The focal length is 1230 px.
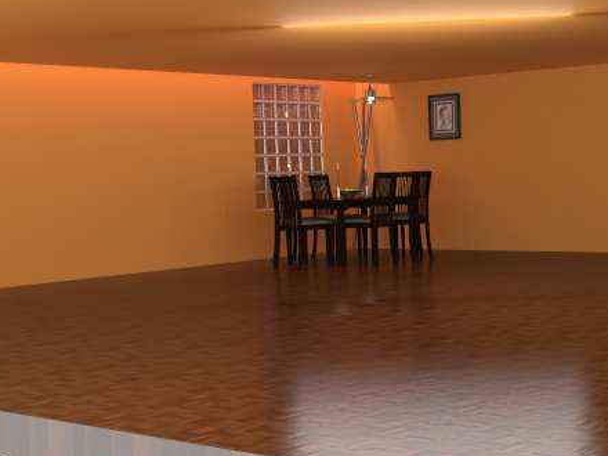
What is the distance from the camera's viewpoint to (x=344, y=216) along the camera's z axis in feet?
34.7

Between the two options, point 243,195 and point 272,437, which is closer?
point 272,437

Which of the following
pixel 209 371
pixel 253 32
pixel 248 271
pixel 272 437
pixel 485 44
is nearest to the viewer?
pixel 272 437

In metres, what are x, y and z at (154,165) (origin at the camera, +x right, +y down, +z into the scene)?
(-1.32, -0.55, 10.75)

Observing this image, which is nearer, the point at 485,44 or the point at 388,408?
the point at 388,408

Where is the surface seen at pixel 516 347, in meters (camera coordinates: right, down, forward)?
(0.94, 0.53, 5.53)

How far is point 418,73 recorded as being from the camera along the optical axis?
38.1 ft

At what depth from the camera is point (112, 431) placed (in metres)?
3.91

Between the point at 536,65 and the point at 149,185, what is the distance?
3.66 meters

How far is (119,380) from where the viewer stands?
4876 millimetres

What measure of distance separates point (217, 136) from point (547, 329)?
5797 mm

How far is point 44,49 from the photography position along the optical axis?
26.8 feet

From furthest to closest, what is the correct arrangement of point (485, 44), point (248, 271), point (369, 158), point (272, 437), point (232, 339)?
point (369, 158)
point (248, 271)
point (485, 44)
point (232, 339)
point (272, 437)

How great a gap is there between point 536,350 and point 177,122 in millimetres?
6125

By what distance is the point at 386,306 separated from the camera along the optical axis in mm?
7383

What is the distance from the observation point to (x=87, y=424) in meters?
4.00

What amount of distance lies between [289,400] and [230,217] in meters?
7.23

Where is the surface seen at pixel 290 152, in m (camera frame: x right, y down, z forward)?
(-0.14, -0.75, 12.26)

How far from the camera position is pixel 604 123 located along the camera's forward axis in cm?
1137

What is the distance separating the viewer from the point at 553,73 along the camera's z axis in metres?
11.7

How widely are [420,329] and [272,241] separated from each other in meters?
5.85

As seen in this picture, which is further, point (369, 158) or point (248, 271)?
point (369, 158)

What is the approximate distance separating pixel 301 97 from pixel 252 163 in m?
1.05
